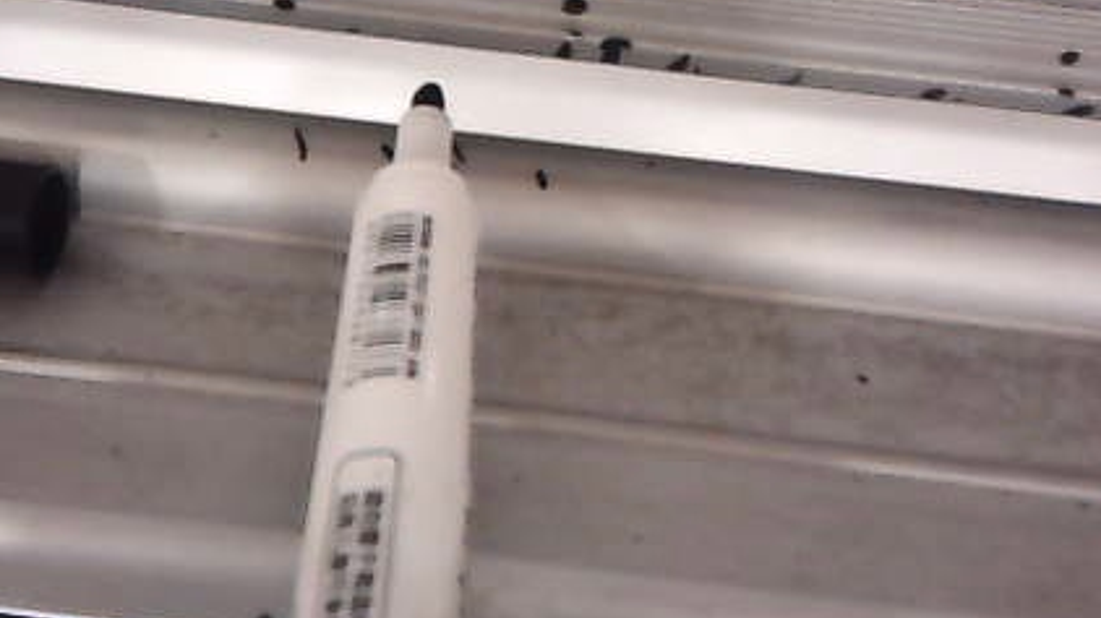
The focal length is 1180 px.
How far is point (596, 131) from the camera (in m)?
0.17
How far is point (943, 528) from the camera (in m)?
0.14
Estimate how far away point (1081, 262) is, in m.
0.17
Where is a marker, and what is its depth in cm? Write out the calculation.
Pixel: (379, 588)
Edge pixels: (316, 457), (467, 466)
Apparent size = sqrt((467 - 316)**2 + (466 - 457)**2) = 151 px
Real size ~ 1.4 cm
Distance = focal length * real size / apparent size = 1180 * 1.4 / 151 = 10.9 cm
